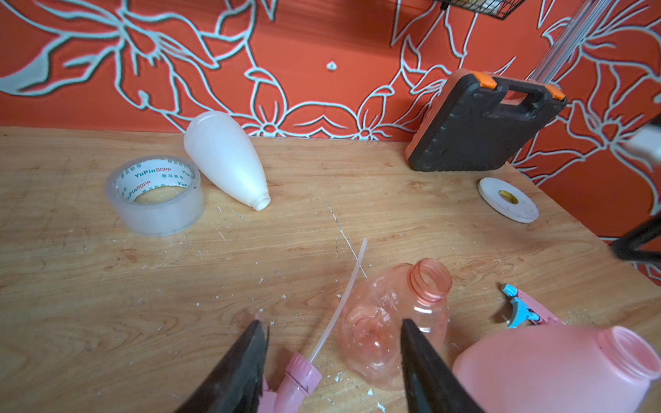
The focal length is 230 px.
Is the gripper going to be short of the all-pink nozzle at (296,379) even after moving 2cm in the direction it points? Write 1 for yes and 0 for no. 1
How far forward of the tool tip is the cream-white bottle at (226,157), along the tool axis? 213mm.
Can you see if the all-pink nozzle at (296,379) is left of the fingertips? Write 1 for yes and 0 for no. 1
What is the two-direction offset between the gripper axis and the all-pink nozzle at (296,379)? 31mm left, 119mm down.
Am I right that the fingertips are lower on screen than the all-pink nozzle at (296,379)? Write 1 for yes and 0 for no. 0.
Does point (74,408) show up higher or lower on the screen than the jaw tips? Lower.
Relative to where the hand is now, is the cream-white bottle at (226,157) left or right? Left.
